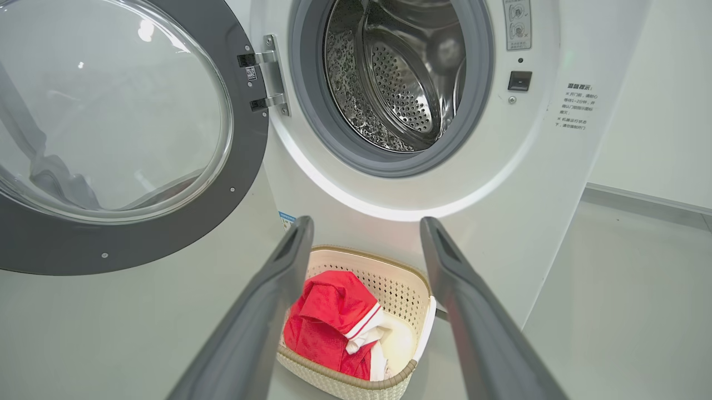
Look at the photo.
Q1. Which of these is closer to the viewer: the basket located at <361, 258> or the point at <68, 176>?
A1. the point at <68, 176>

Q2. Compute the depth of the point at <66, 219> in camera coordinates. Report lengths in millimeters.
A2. 328mm

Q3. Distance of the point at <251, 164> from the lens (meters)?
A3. 0.484m

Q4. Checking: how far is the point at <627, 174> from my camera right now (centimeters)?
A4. 73.3cm

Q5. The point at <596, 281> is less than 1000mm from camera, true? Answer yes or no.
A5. yes

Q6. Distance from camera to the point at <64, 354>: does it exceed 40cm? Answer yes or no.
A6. yes

